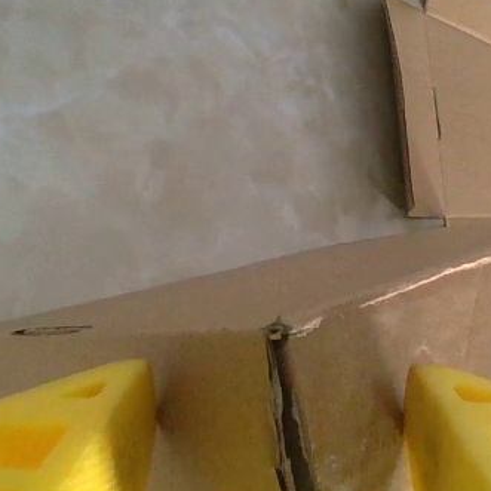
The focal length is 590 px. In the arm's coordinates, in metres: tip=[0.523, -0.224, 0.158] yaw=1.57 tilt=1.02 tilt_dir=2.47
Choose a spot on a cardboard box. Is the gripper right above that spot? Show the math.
Cardboard box: at (282, 358)
Where the gripper would land: (280, 391)
Error right in the image ≈ -0.012 m
Error up in the image ≈ 0.006 m
Image right, in the arm's axes = (cos(yaw), sin(yaw)) = (cos(1.57), sin(1.57)) = (0.001, 1.000)
Image up, in the arm's axes = (-sin(yaw), cos(yaw)) = (-1.000, 0.001)
Move = error right · image right + error up · image up = -0.012 · (0.001, 1.000) + 0.006 · (-1.000, 0.001) = (-0.006, -0.012) m
New position = tip + move = (0.523, -0.224) + (-0.006, -0.012) = (0.517, -0.236) m
Distance to move = √((-0.006)² + (-0.012)²) = 0.013 m
Lined up (within 0.02 m)? 0.013 < 0.02, so yes
